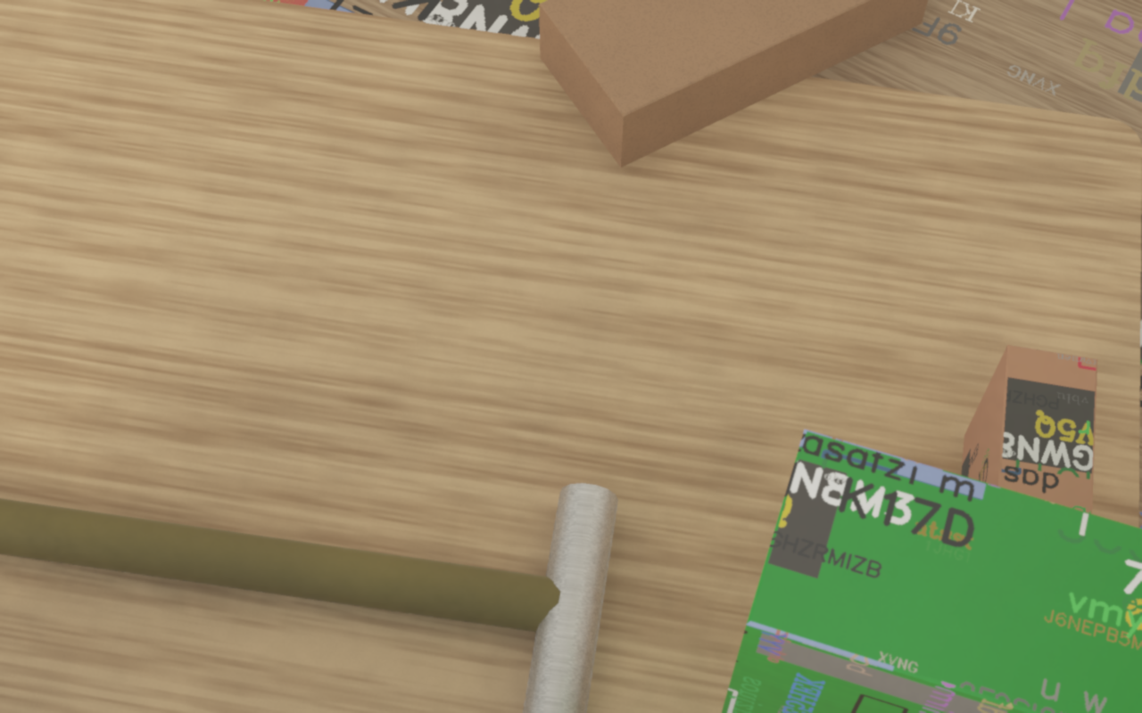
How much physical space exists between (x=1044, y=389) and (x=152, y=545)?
39.3 cm

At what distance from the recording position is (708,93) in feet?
2.773

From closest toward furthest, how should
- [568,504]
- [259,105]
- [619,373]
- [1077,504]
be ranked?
1. [1077,504]
2. [568,504]
3. [619,373]
4. [259,105]

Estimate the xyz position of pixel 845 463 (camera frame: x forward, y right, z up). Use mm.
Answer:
(432, 72, -28)

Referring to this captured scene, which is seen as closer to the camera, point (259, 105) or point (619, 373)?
point (619, 373)

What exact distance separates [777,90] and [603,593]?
12.06 inches

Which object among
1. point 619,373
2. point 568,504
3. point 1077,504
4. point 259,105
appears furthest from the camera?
point 259,105

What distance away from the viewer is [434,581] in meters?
0.719

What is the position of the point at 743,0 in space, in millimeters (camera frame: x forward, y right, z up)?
(856, 90, 186)

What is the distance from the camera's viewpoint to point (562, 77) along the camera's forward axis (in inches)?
34.43

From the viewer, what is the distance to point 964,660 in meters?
0.405

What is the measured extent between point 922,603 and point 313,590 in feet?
1.222

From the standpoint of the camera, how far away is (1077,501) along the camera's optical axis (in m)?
0.670

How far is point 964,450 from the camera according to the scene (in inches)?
30.54

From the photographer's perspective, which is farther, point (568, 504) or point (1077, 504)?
point (568, 504)

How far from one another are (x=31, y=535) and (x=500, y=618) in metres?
0.212

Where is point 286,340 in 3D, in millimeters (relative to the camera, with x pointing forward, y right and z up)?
(807, -140, 8)

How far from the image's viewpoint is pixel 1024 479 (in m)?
0.674

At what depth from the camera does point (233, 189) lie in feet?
2.792

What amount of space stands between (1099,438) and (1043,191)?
0.470 feet

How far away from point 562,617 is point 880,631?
0.315 m

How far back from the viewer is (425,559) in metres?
0.731

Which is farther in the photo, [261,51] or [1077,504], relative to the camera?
[261,51]
